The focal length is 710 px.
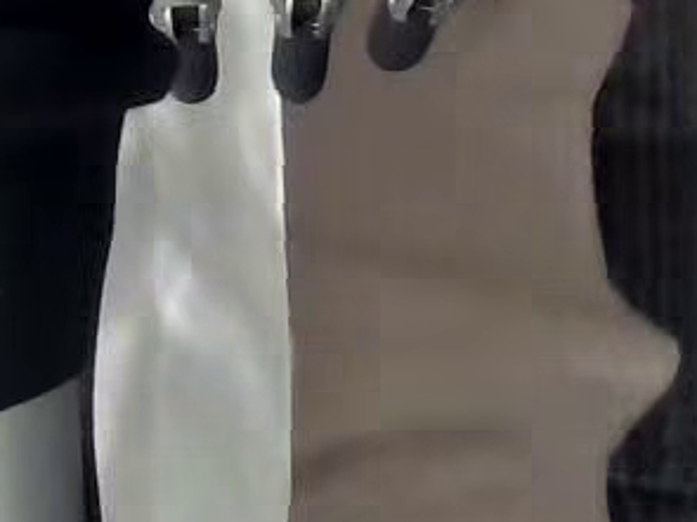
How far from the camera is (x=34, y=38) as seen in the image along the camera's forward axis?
48mm

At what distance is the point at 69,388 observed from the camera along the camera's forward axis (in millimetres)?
61

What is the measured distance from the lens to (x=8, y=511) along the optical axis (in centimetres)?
5.7

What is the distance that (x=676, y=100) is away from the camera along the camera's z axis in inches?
23.18

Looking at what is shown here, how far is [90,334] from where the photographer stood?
0.07m

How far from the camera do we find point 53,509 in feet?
0.20

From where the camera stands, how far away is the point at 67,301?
0.06 metres
